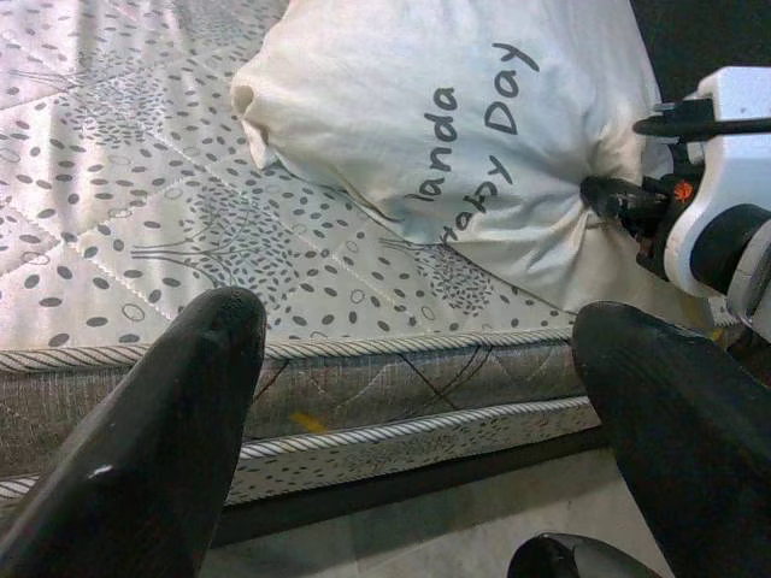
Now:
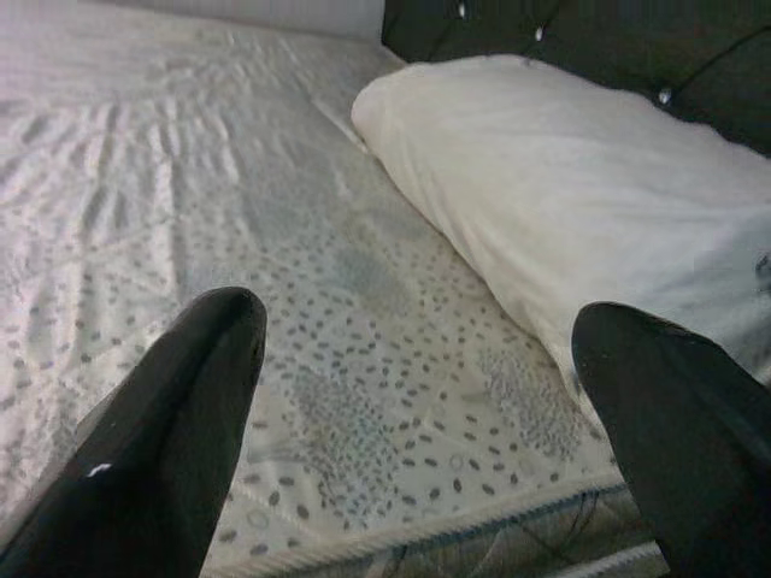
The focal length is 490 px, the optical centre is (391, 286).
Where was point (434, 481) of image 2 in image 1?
[330, 308]
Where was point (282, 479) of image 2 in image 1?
[167, 280]
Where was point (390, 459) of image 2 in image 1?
[289, 281]
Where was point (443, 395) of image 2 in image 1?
[361, 234]
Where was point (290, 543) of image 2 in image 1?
hidden
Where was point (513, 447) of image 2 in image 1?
[420, 293]
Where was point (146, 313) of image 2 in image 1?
[34, 87]
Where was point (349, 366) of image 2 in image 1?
[265, 188]
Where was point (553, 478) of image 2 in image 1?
[452, 327]
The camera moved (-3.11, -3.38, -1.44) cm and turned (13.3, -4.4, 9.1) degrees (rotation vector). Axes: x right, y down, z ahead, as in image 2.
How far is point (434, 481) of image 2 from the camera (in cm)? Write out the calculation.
In image 1: (330, 308)
Lens distortion: small
Without the rotation = (330, 308) rotated by (-13.3, 4.4, -9.1) degrees = (380, 431)
Parallax in x = 380 − 434 = -54 px
Pixels from centre = 380 − 391 = -11 px
Depth = (focal length × move right − pixels from centre × move ahead) / parallax = (490 × (-3.11) − (-11) × (-1.44)) / (-54) = (-1523.9 − 15.84) / (-54) = -1539.74 / (-54) = 28.5 cm
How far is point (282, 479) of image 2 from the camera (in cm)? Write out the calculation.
In image 1: (167, 280)
Lens distortion: small
Without the rotation = (167, 280) rotated by (-13.3, 4.4, -9.1) degrees = (216, 427)
Parallax in x = 216 − 282 = -66 px
Pixels from centre = 216 − 391 = -175 px
Depth = (focal length × move right − pixels from centre × move ahead) / parallax = (490 × (-3.11) − (-175) × (-1.44)) / (-66) = (-1523.9 − 252) / (-66) = -1775.9 / (-66) = 26.9 cm
